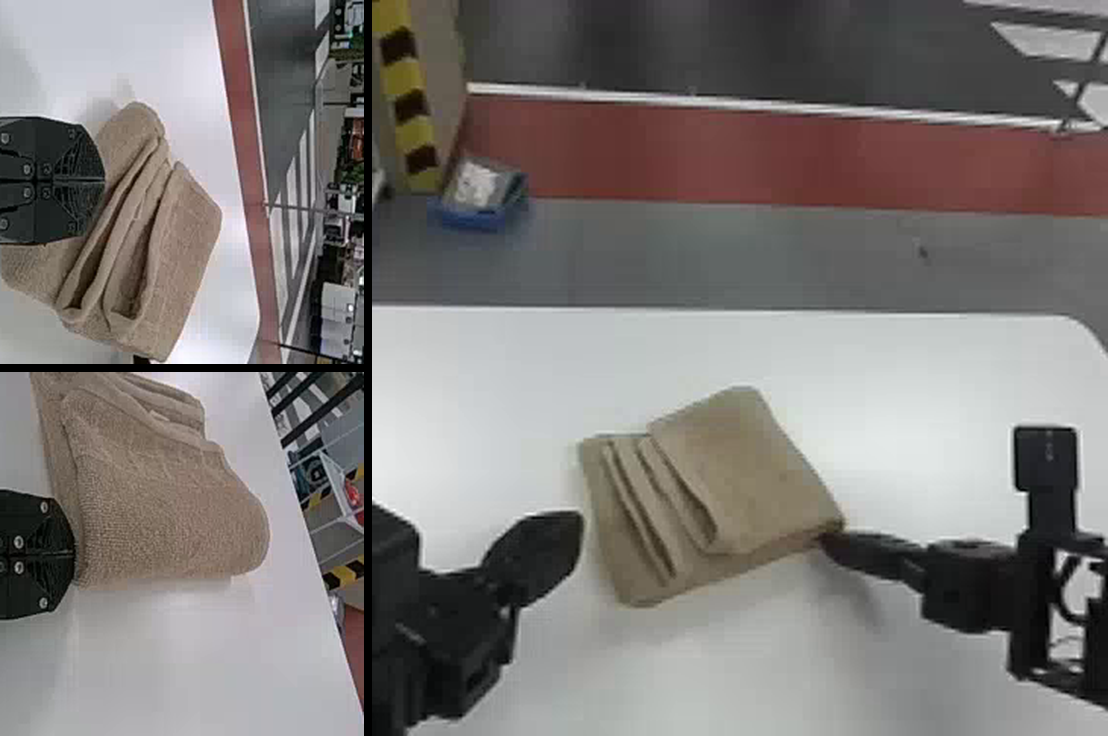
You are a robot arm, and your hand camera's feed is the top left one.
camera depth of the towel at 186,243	34 cm
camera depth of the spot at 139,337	28 cm
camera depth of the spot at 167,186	32 cm
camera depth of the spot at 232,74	259 cm
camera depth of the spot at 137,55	34 cm
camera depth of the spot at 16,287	23 cm
